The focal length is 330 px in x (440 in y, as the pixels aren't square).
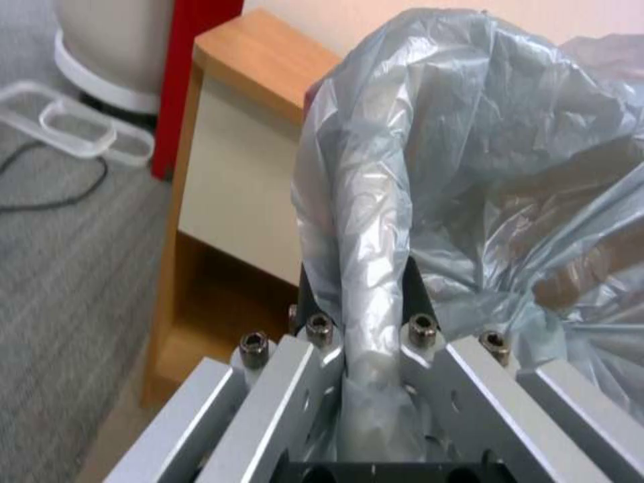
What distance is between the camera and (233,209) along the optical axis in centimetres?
36.6

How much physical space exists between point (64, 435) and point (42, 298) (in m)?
0.201

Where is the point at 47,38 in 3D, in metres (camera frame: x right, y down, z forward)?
(-0.906, -0.503, 1.076)

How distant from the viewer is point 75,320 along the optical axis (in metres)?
0.553

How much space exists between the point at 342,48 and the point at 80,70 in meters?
0.727

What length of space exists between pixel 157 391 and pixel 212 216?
0.884ft

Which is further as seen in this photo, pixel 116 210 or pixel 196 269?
pixel 116 210

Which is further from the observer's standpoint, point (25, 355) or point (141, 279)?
point (141, 279)

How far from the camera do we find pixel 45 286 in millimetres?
567

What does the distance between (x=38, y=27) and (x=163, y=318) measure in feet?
3.797

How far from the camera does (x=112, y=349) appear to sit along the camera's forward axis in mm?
550

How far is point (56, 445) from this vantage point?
0.441 meters

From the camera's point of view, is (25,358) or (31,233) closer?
(25,358)

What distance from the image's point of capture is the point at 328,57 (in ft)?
1.733

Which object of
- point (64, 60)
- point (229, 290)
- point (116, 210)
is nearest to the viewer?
point (229, 290)

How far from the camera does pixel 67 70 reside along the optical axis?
872 millimetres

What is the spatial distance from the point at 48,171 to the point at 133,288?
31.6 centimetres

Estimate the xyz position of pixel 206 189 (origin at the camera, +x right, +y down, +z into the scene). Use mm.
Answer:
(-126, -43, 357)

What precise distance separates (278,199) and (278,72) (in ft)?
0.332

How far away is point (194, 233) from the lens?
381 millimetres

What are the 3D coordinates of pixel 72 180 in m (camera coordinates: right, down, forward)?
(-0.567, -0.104, 0.742)

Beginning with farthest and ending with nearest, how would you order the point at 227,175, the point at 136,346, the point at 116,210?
the point at 116,210 > the point at 136,346 > the point at 227,175

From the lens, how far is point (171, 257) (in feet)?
1.315
